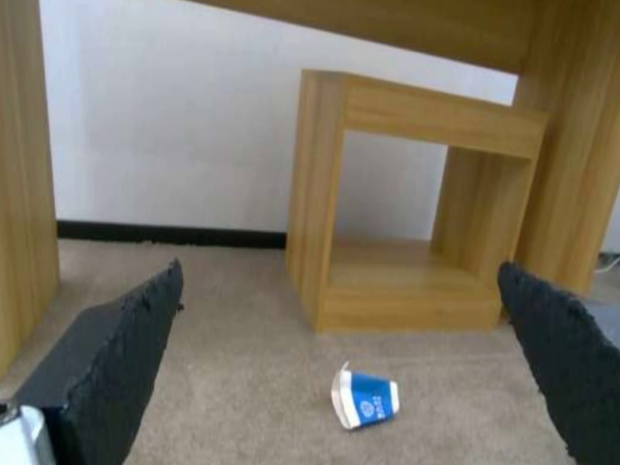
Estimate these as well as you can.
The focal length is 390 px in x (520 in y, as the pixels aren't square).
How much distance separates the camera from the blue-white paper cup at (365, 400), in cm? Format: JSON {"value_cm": 72.7}
